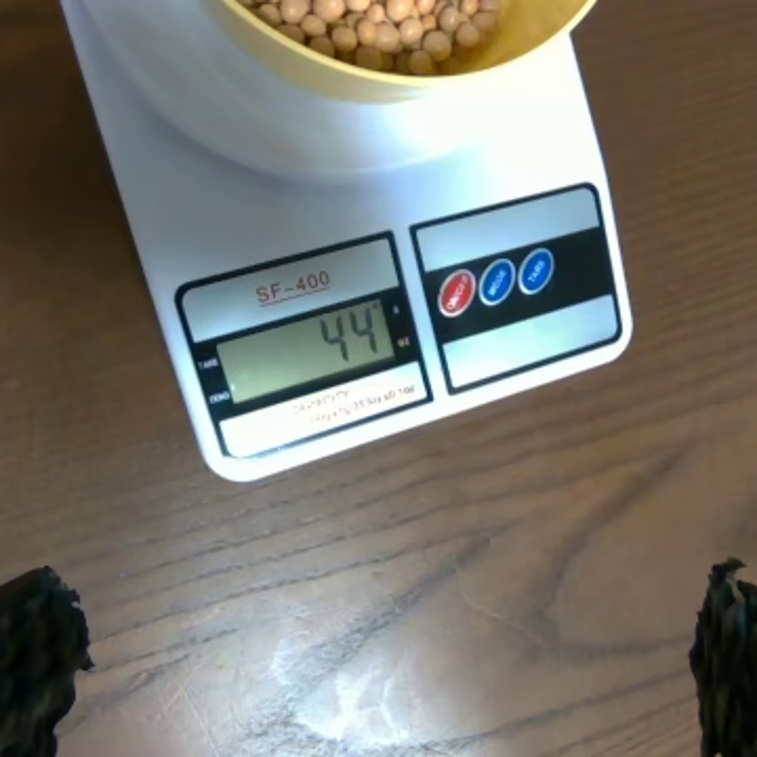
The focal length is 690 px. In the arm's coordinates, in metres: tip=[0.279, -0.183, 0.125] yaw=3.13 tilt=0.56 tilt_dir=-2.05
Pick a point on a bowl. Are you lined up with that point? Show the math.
Bowl: at (354, 85)
Spot straight below the gripper: (280, 495)
Offset right in the image: about 0.005 m
Offset up in the image: about 0.100 m
Image right, in the arm's axes = (cos(yaw), sin(yaw)) = (cos(3.13), sin(3.13)) = (-1.000, 0.012)
Image up, in the arm's axes = (-sin(yaw), cos(yaw)) = (-0.012, -1.000)
Move = offset right * image right + offset up * image up = 0.005 * (-1.000, 0.012) + 0.100 * (-0.012, -1.000) = (-0.006, -0.100) m
New position = tip + move = (0.279, -0.183) + (-0.006, -0.100) = (0.273, -0.283) m
Length of the move = sqrt((-0.006)^2 + (-0.100)^2) = 0.100 m
Lined up (within 0.02 m)? 0.100 >= 0.02, so no
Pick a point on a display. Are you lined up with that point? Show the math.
Display: at (326, 345)
Spot straight below the gripper: (280, 495)
Offset right in the image: about 0.010 m
Offset up in the image: about 0.048 m
Image right, in the arm's axes = (cos(yaw), sin(yaw)) = (cos(3.13), sin(3.13)) = (-1.000, 0.012)
Image up, in the arm's axes = (-sin(yaw), cos(yaw)) = (-0.012, -1.000)
Move = offset right * image right + offset up * image up = 0.010 * (-1.000, 0.012) + 0.048 * (-0.012, -1.000) = (-0.011, -0.048) m
New position = tip + move = (0.279, -0.183) + (-0.011, -0.048) = (0.268, -0.231) m
Length of the move = sqrt((-0.011)^2 + (-0.048)^2) = 0.049 m
Lined up (within 0.02 m)? 0.049 >= 0.02, so no
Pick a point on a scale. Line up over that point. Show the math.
Scale: at (377, 240)
Spot straight below the gripper: (280, 495)
Offset right in the image: about 0.025 m
Offset up in the image: about 0.080 m
Image right, in the arm's axes = (cos(yaw), sin(yaw)) = (cos(3.13), sin(3.13)) = (-1.000, 0.012)
Image up, in the arm's axes = (-sin(yaw), cos(yaw)) = (-0.012, -1.000)
Move = offset right * image right + offset up * image up = 0.025 * (-1.000, 0.012) + 0.080 * (-0.012, -1.000) = (-0.026, -0.080) m
New position = tip + move = (0.279, -0.183) + (-0.026, -0.080) = (0.253, -0.263) m
Length of the move = sqrt((-0.026)^2 + (-0.080)^2) = 0.084 m
Lined up to begin with (within 0.02 m)? 0.084 >= 0.02, so no
